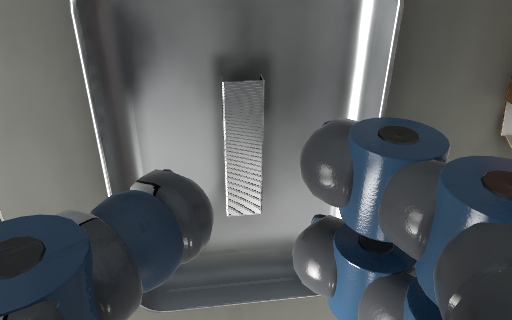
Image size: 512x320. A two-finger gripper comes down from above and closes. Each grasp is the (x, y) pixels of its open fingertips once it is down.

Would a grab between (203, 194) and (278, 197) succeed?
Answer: Yes

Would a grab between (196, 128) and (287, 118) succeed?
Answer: Yes

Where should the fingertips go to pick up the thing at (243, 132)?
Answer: [[191, 148], [293, 142]]

